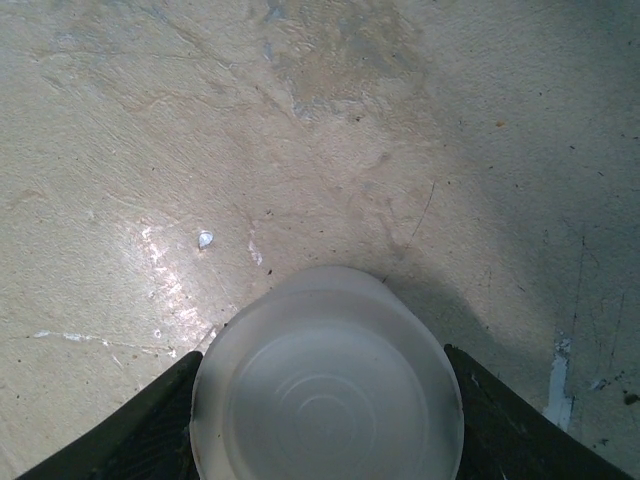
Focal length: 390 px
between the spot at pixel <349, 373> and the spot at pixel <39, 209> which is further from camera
The spot at pixel <39, 209>
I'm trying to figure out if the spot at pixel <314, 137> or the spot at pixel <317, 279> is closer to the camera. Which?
The spot at pixel <317, 279>
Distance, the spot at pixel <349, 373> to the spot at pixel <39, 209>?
106 mm
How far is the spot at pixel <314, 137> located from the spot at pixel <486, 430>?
84 mm
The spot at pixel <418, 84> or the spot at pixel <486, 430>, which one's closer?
The spot at pixel <486, 430>
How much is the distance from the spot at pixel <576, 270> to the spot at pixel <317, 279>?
74 mm
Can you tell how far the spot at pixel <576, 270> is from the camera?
109 mm
